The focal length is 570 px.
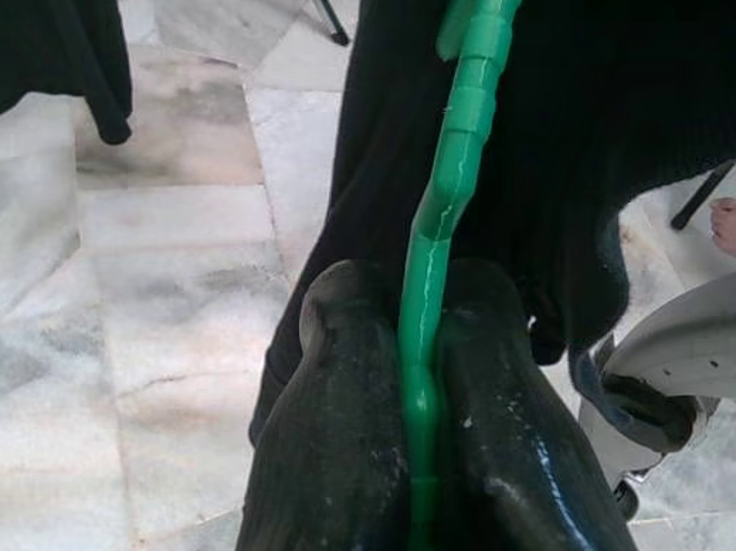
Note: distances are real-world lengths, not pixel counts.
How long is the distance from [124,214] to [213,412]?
355mm

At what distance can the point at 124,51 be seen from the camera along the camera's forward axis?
0.765 metres

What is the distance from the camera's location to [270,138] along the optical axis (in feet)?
3.223

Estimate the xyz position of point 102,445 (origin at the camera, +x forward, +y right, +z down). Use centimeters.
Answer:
(73.5, -34.8, 22.4)

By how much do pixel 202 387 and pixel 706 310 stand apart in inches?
24.72

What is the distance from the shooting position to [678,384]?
0.404m

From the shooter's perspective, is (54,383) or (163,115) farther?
(163,115)

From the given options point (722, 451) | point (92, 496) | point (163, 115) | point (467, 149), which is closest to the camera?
point (467, 149)

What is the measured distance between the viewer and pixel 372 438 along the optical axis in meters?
0.058

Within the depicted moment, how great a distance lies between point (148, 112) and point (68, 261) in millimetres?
305

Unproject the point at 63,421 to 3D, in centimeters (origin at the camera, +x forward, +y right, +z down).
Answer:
(74.2, -40.5, 19.4)

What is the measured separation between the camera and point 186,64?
103.9 centimetres

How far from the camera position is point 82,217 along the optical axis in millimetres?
881

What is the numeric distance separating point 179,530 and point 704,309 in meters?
0.640

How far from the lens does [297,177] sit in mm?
954

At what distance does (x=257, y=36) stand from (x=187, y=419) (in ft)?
2.406

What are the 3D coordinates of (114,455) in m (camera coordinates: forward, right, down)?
(0.731, -0.331, 0.235)

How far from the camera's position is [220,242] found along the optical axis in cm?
88.6

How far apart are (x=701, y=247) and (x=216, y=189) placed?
0.817 metres

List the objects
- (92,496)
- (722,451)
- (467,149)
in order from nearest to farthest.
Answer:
(467,149) < (92,496) < (722,451)

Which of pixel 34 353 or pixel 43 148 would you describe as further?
pixel 43 148

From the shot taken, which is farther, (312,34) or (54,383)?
(312,34)

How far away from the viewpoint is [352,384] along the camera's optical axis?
0.203ft
